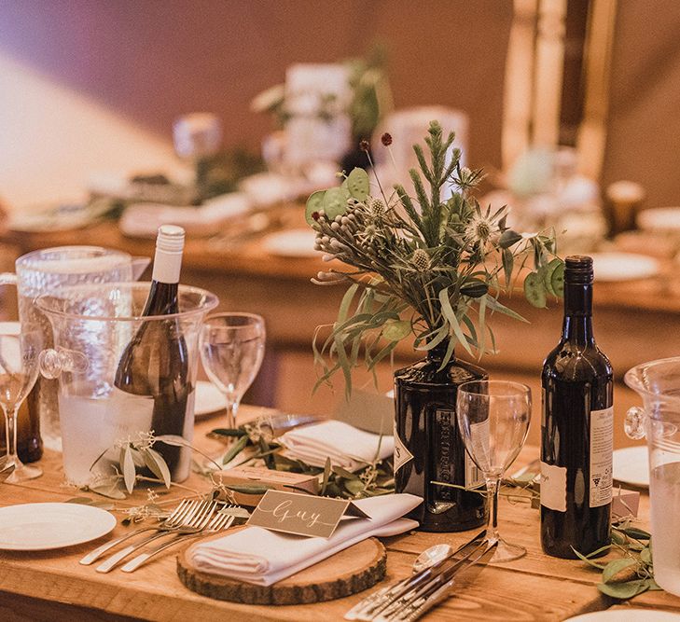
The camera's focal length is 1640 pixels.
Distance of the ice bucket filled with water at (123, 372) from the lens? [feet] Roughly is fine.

Roughly 6 feet

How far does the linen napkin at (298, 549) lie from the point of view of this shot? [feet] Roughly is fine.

Roughly 5 feet

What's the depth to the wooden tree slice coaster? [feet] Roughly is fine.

Roughly 5 feet

